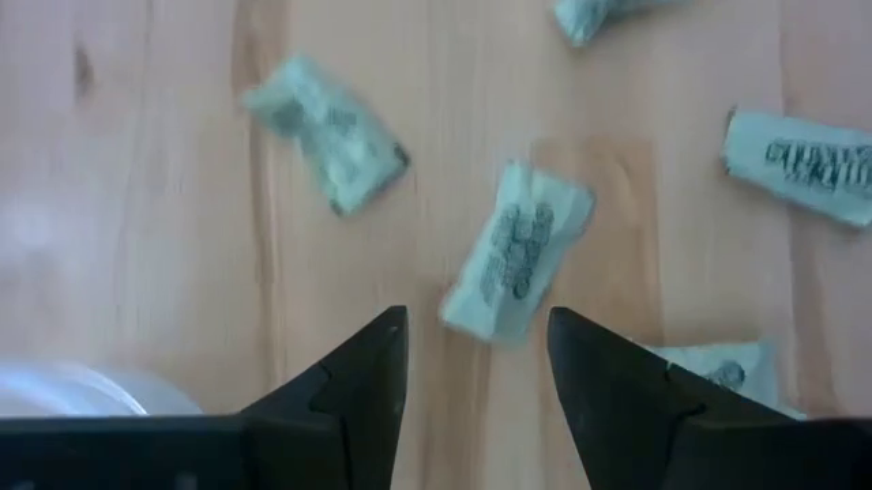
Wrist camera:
Which would a vertical shutter slit moving right-to-left across the frame expose last, the green packet at <304, 106> or the green-white packet at <534, 226>? Return JSON.
Answer:
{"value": "the green packet"}
If the image is split into two equal columns numbered 0 and 1 from the left, which holds the green packet at <304, 106>, column 0 or column 1? Return JSON.
Answer:
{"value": "column 0"}
